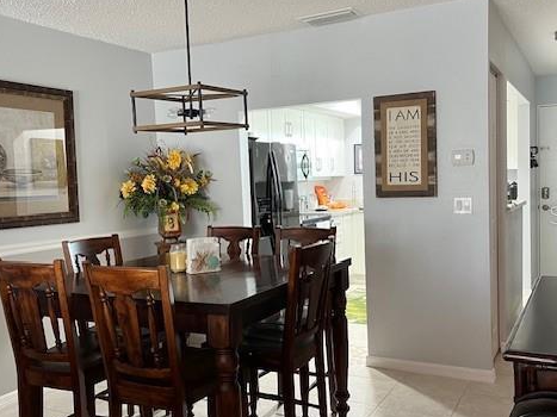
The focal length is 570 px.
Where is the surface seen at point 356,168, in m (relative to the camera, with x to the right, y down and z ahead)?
(1.06, -0.55, 7.80)

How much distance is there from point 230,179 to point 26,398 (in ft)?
8.20

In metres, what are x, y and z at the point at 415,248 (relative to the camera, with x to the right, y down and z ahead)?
(0.93, 0.27, 3.84)

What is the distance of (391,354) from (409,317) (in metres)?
0.31

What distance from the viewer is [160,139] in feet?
16.0

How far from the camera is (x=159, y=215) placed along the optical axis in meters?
4.29

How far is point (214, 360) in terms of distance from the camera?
7.80 feet

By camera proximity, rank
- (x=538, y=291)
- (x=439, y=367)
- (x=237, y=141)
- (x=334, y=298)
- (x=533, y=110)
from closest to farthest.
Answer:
(x=538, y=291) < (x=334, y=298) < (x=439, y=367) < (x=237, y=141) < (x=533, y=110)

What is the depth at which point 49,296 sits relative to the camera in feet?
7.67

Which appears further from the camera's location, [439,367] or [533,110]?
[533,110]

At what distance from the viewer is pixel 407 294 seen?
3.90m

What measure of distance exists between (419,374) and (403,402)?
498 mm

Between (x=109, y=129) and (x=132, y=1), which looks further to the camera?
(x=109, y=129)

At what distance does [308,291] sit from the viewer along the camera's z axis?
2486 millimetres

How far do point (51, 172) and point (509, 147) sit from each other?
14.9 feet

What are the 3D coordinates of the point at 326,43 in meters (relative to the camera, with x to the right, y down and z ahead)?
(0.34, -1.18, 4.08)

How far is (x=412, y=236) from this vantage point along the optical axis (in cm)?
385

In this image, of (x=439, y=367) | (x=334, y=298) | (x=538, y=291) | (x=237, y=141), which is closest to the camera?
(x=538, y=291)

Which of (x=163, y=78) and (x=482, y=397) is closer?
(x=482, y=397)

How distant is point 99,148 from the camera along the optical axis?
4.35 meters

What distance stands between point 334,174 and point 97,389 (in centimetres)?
454

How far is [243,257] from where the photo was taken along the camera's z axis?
353cm

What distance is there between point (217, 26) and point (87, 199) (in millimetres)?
1587
